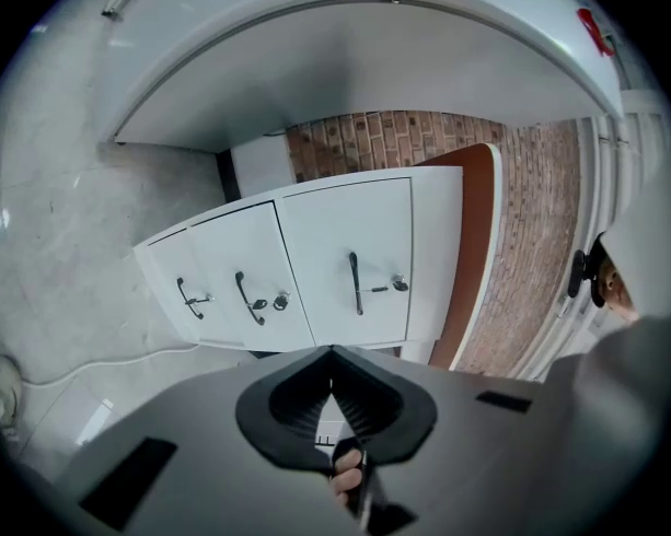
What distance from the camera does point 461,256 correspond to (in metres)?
0.22

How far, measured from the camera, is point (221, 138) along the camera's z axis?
49.0 cm

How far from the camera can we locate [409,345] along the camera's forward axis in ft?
1.04

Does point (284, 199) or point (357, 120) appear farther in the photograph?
point (357, 120)

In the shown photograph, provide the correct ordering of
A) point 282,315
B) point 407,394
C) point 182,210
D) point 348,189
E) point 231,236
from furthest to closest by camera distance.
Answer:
1. point 182,210
2. point 282,315
3. point 231,236
4. point 348,189
5. point 407,394

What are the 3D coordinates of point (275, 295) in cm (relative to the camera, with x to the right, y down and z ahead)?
(-10.9, 5.1, 28.7)

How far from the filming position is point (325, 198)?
8.50 inches

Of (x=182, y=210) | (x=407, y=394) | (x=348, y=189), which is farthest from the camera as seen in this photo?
(x=182, y=210)

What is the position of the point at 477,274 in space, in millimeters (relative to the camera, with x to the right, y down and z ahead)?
(196, 9, 188)

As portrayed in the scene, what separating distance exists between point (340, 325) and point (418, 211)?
0.24 meters

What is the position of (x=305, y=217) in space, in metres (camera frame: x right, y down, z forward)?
(-0.042, -0.074, 0.229)

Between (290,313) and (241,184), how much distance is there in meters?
0.77

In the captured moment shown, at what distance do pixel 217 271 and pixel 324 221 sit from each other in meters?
0.23

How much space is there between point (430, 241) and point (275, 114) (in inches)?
25.08

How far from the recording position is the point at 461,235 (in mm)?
215

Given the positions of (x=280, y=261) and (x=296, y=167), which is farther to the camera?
(x=296, y=167)

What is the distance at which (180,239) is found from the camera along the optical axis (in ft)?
0.87

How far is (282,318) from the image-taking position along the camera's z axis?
31.0 centimetres

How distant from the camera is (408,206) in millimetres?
210

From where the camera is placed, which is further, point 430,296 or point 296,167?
point 296,167

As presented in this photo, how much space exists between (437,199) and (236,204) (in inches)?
11.66

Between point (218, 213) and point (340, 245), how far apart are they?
0.692ft

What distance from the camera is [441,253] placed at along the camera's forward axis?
0.23 meters
